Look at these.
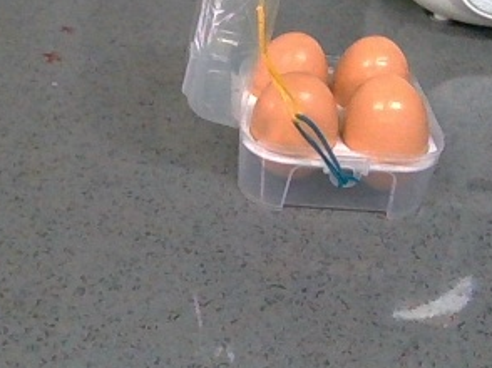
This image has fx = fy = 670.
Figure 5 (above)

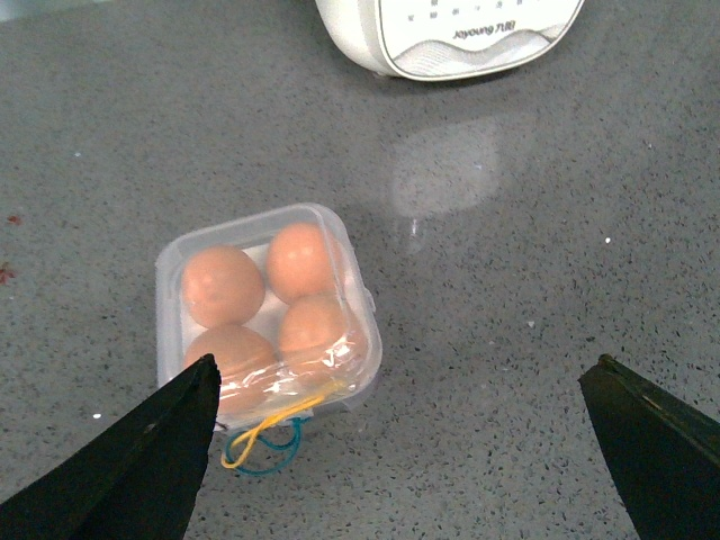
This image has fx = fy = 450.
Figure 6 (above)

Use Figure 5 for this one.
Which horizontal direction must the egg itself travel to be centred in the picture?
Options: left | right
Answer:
left
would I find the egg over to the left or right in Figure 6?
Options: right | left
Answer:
left
